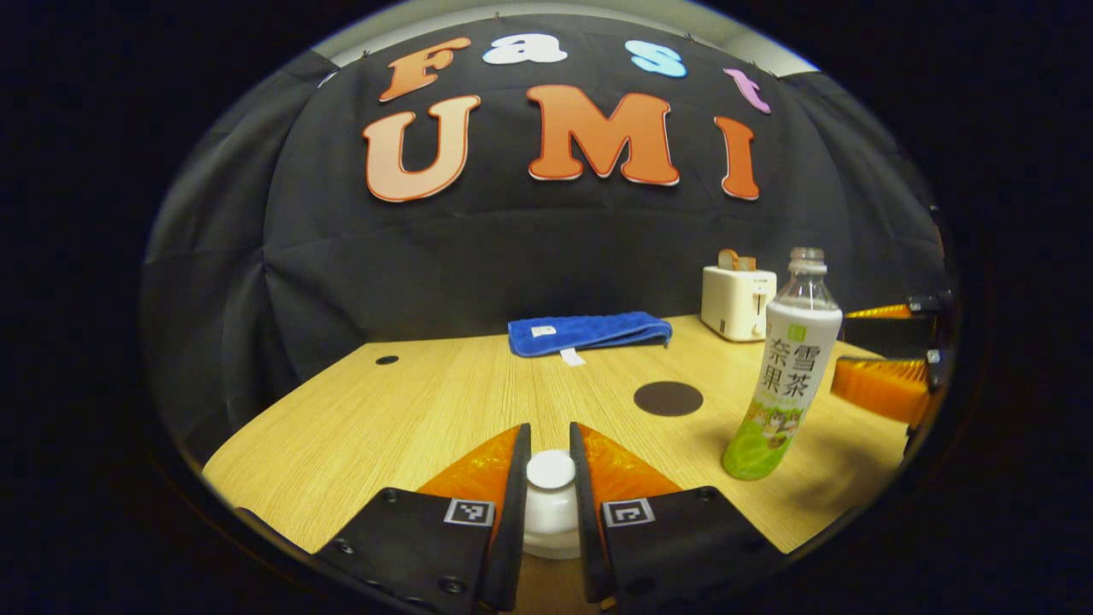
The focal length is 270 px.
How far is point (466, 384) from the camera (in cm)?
43.3
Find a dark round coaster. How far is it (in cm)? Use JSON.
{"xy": [662, 398], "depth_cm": 33.1}
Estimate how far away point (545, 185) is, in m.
0.547
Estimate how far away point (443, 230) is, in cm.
56.6
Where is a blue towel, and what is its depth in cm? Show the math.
Position in the image: (540, 336)
Edges: (510, 339), (670, 325)
Span in the image = √((670 - 510)² + (339 - 325)²) = 161 px
True span ≈ 34.5 cm
Depth = focal length × true span / span in the image = 270 × 34.5 / 161 = 57.9 cm
